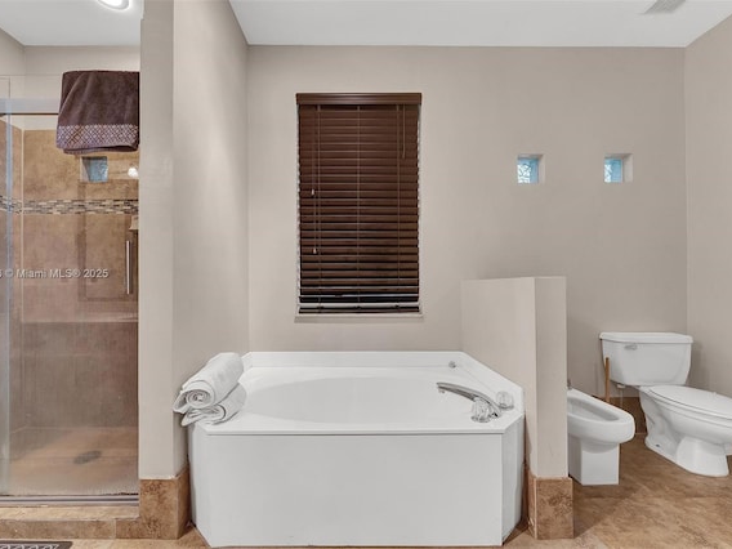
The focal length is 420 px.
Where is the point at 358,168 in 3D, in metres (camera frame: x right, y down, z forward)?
(-0.05, -0.69, 2.75)

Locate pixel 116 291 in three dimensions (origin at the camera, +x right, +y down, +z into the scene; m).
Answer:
(-1.07, 0.07, 1.79)

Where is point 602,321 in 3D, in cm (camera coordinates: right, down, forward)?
(153, 30, 279)

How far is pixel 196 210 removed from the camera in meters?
1.86

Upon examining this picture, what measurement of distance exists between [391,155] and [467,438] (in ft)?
5.97

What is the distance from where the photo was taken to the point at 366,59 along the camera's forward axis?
2.72 meters

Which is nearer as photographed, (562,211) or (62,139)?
(62,139)

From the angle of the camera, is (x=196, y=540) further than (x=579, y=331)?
No

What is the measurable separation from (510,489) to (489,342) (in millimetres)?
726

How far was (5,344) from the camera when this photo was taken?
181 cm

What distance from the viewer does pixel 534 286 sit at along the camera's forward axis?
5.60 ft

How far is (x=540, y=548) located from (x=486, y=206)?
1866 millimetres

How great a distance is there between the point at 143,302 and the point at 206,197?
592 mm

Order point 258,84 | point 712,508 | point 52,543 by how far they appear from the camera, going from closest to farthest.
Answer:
point 52,543 < point 712,508 < point 258,84

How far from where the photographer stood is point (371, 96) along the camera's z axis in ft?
8.95

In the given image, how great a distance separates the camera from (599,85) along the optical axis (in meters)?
2.79

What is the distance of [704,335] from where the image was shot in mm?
2730

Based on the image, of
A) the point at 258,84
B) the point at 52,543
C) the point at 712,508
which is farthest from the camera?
the point at 258,84

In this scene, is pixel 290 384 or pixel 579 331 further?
pixel 579 331

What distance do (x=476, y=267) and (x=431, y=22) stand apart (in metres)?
1.49

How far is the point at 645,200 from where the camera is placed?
9.21ft

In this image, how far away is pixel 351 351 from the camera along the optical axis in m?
2.68

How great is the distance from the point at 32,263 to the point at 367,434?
161cm
